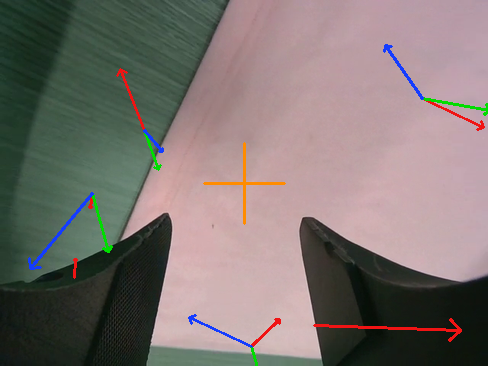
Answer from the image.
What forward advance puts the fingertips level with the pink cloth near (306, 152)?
8.0 centimetres

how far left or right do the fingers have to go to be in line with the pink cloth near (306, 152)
5.0 centimetres to the right

